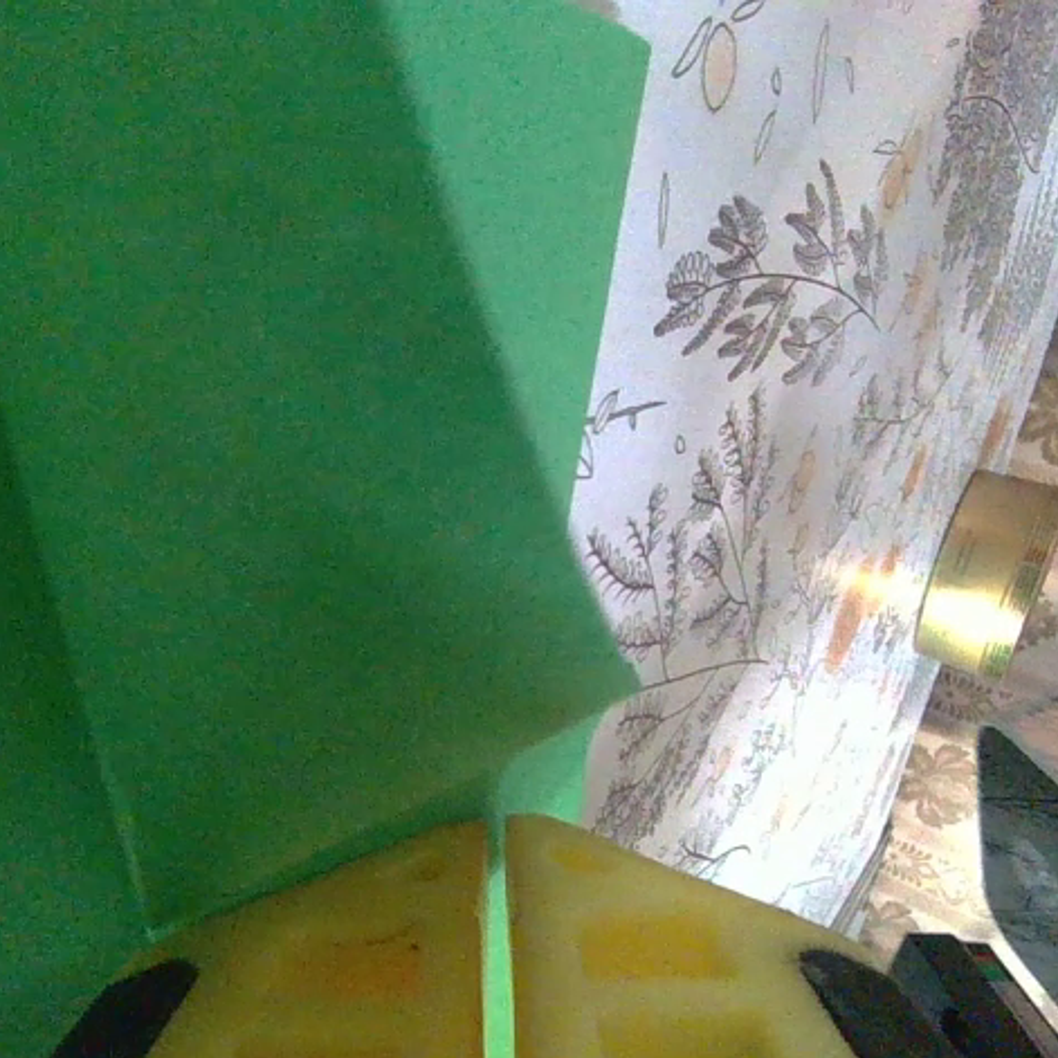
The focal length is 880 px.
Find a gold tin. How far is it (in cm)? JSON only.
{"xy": [1000, 540], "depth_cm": 38.7}
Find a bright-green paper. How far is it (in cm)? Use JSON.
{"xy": [183, 320], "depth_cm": 5.5}
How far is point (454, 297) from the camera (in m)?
0.073
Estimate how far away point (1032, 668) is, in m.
0.599
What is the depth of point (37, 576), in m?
0.053
